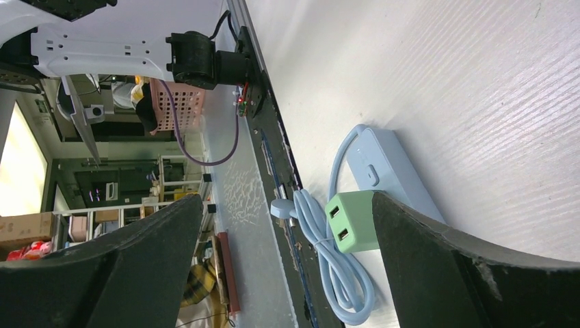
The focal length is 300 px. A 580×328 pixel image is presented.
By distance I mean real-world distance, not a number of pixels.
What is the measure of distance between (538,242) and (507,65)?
10.5 cm

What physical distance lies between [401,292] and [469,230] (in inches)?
4.79

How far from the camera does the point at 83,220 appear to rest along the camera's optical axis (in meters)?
3.676

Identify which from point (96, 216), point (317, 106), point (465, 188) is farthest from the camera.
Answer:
point (96, 216)

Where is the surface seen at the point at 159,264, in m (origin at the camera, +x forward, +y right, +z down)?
(0.100, -0.044, 0.034)

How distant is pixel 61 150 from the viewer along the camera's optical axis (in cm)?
435.6

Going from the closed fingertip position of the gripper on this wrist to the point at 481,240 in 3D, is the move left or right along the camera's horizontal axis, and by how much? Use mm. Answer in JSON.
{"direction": "right", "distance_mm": 58}

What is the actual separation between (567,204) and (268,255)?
1.446ft

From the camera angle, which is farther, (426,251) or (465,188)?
(465,188)

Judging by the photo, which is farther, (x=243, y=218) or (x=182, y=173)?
(x=182, y=173)

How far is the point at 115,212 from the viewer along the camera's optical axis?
395.7 centimetres

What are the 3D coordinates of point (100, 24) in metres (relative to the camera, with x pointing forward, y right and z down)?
(0.740, -0.474, -0.356)

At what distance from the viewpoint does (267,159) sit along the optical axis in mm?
514

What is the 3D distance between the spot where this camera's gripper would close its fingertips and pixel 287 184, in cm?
29.5

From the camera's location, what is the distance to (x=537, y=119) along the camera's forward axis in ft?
0.540

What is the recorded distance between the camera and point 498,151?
0.602 feet

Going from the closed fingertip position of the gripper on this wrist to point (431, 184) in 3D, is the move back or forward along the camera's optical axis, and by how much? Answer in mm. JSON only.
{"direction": "forward", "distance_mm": 79}

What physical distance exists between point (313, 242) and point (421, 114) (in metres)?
0.184

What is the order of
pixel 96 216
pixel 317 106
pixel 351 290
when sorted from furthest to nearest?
pixel 96 216 > pixel 317 106 > pixel 351 290

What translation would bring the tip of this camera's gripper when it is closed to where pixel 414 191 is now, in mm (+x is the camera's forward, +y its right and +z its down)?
(72, 96, 3)

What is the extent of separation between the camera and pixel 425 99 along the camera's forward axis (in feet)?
0.754

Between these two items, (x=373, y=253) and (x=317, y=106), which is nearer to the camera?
(x=373, y=253)

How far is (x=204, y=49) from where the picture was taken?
503 mm

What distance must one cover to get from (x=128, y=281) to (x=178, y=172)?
18.044 ft

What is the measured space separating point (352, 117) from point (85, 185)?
5.436 m

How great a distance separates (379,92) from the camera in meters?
0.274

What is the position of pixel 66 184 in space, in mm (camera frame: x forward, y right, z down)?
(4529, -3428, 296)
